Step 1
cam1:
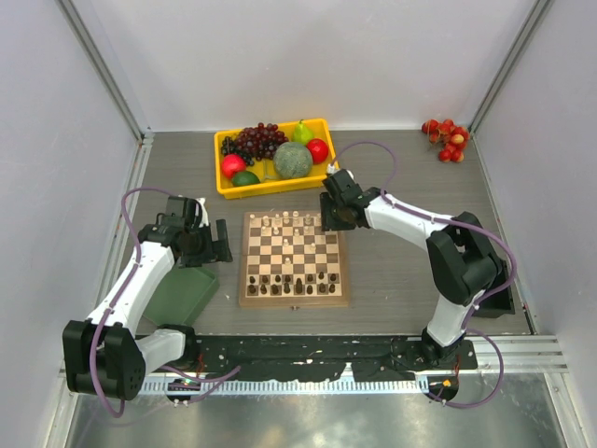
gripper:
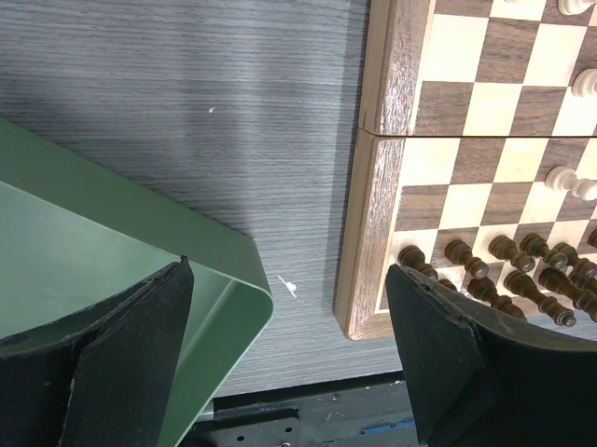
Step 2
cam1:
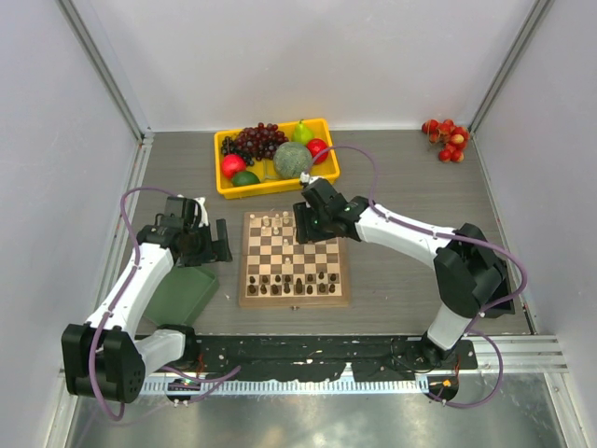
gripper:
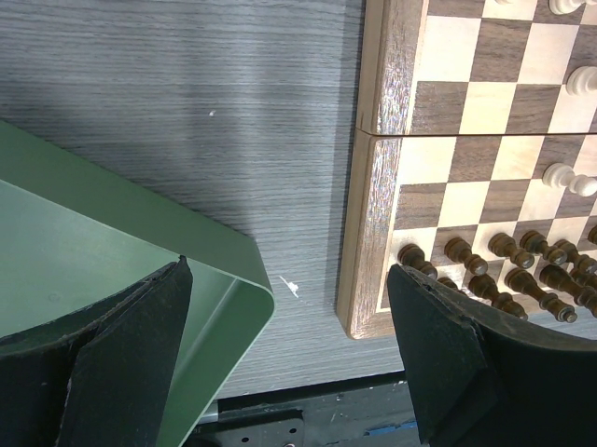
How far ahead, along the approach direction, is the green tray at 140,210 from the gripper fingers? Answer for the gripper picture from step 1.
The green tray at 140,210: 3.4 cm.
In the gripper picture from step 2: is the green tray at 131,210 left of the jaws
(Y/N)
Y
